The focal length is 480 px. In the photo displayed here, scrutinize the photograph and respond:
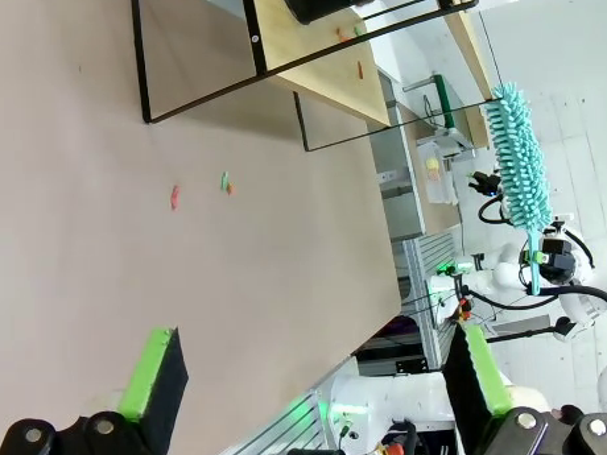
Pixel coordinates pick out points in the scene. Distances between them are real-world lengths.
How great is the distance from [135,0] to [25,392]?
435mm

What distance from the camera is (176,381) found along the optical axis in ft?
0.414

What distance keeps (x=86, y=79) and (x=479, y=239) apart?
366.3 centimetres

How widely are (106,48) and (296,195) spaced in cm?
40.8

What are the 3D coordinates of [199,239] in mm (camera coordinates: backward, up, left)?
(-550, -14, 121)

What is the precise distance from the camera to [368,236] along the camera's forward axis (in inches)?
41.70

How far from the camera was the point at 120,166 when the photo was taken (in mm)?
455

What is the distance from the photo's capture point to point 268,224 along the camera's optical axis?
2.279 ft

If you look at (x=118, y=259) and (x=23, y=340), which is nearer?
(x=23, y=340)

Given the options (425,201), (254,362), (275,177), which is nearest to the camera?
(254,362)

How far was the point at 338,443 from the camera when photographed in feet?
3.234

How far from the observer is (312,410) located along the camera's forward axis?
96.8 cm

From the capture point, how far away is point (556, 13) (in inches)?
128.37

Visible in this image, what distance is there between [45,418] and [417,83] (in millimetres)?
2576

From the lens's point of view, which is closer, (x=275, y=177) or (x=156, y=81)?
(x=156, y=81)

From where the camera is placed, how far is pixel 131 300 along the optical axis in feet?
1.444

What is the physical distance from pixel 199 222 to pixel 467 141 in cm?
255.3

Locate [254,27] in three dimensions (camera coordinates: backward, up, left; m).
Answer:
(-0.425, 0.190, 0.046)

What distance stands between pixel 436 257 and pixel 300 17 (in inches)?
81.73

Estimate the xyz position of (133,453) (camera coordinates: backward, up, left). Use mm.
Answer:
(-88, -47, 35)

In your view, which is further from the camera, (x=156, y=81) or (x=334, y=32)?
(x=334, y=32)

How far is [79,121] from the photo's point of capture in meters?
0.415

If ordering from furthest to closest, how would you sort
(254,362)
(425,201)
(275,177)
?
(425,201) > (275,177) > (254,362)
